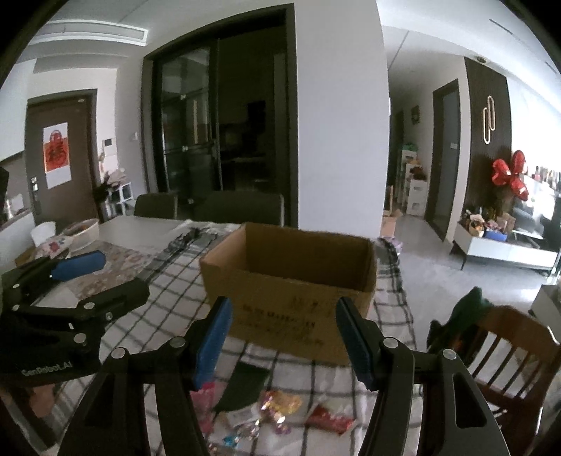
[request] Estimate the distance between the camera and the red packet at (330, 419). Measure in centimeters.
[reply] 19
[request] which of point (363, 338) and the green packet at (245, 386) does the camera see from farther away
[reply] green packet at (245, 386)
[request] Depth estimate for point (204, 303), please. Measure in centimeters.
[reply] 42
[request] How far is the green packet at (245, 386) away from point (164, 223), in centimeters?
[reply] 83
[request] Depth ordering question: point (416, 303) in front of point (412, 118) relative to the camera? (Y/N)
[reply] Y
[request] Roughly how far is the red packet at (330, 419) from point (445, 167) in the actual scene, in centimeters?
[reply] 332
